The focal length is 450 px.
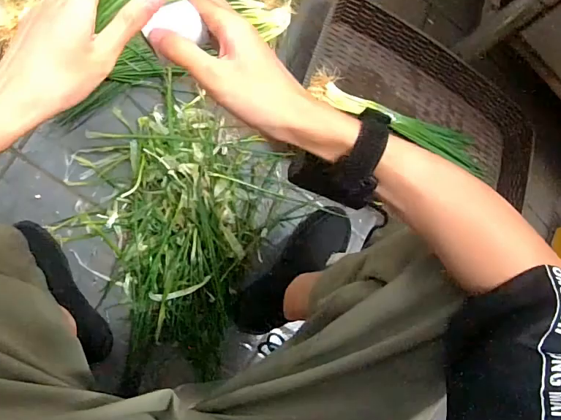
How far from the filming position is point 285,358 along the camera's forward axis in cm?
44.1

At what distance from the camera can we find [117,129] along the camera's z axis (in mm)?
787

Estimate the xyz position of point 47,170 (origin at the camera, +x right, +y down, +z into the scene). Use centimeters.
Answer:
(-42.8, -7.7, 74.9)

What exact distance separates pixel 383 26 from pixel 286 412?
32.07 inches

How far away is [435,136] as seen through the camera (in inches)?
38.75

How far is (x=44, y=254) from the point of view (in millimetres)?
734

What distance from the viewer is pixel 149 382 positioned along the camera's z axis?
760 mm

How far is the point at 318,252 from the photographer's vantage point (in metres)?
0.89

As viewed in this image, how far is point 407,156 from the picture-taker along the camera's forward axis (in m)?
0.31

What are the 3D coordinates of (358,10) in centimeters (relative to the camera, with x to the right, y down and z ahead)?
(19.3, -41.6, 89.0)

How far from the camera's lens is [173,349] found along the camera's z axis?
0.77m

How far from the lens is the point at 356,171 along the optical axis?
0.33 m

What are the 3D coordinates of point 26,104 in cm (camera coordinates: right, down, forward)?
(-15.0, -6.6, 23.5)

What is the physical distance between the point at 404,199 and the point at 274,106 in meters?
0.11

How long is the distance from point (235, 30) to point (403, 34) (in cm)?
76.3
